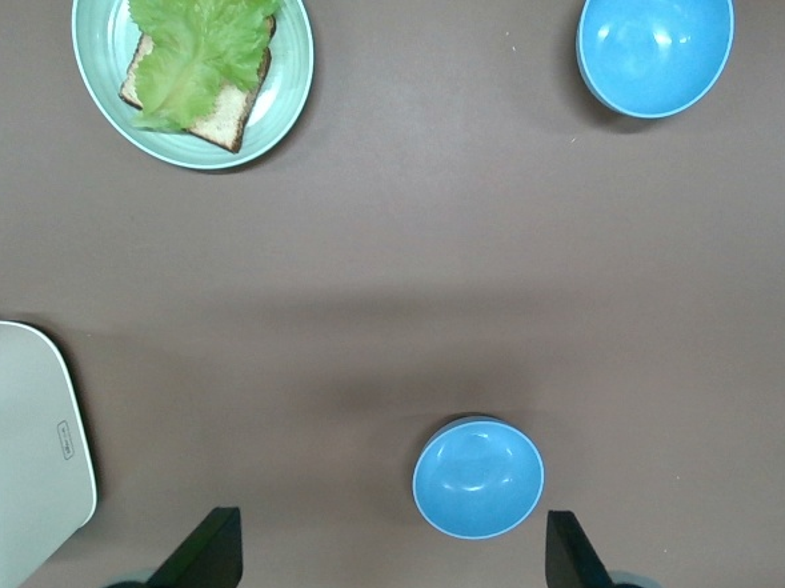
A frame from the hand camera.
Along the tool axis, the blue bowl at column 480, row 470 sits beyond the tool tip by 39.1 cm.
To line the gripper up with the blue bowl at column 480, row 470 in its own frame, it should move 6.6 cm to the right and 13.0 cm down.
